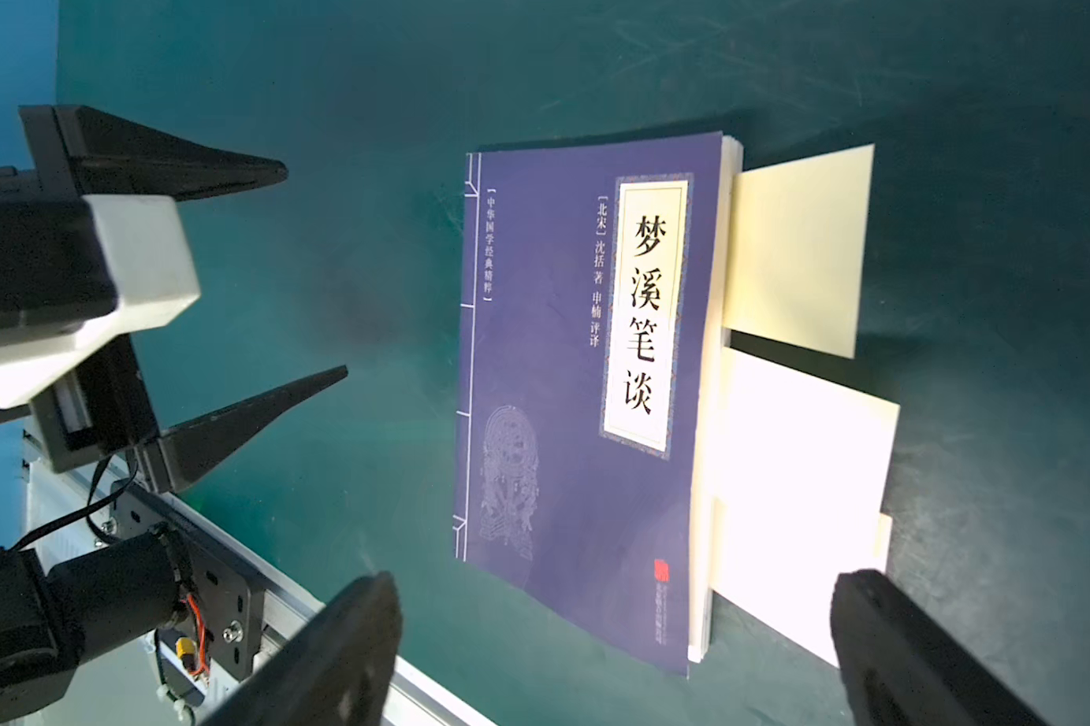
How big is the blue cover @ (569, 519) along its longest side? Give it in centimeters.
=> Approximately 19.5 centimeters.
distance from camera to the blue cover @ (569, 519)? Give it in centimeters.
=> Approximately 23.6 centimeters.
